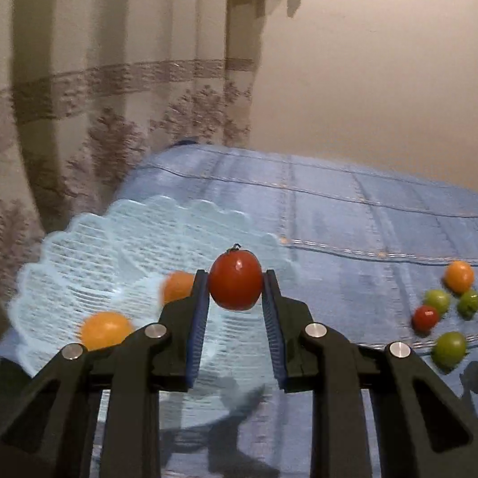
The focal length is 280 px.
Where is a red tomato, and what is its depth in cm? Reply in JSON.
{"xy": [235, 275], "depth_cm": 11.0}
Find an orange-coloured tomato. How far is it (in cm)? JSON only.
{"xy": [459, 273], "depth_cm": 23.7}
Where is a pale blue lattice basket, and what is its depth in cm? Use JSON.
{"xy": [112, 261], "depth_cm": 24.8}
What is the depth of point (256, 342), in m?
0.202
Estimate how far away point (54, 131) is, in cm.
25.1
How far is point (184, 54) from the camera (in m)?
0.559
